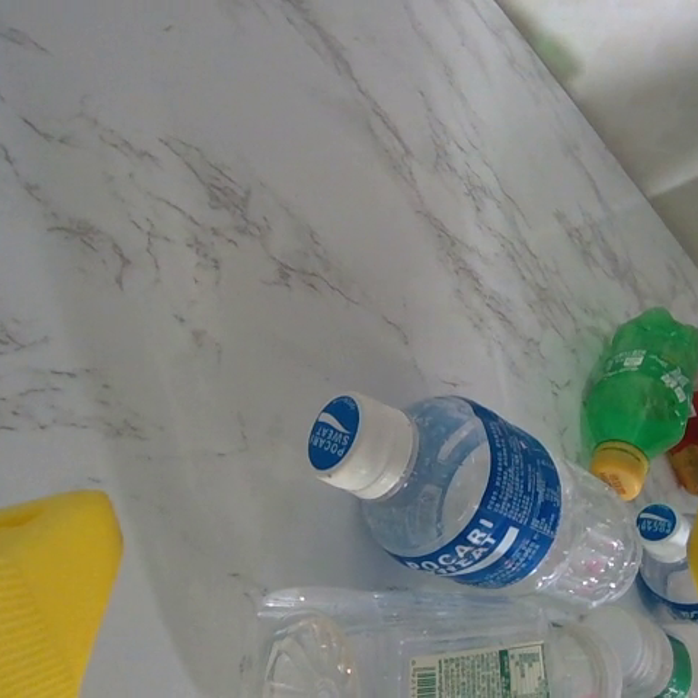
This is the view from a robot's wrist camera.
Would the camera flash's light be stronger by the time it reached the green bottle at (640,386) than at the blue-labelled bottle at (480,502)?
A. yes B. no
B

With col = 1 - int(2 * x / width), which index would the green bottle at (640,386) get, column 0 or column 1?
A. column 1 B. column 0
B

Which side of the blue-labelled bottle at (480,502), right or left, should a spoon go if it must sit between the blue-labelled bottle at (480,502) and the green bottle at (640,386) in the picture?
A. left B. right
B

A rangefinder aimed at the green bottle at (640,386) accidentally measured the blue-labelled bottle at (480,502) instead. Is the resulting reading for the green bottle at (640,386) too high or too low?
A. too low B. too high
A

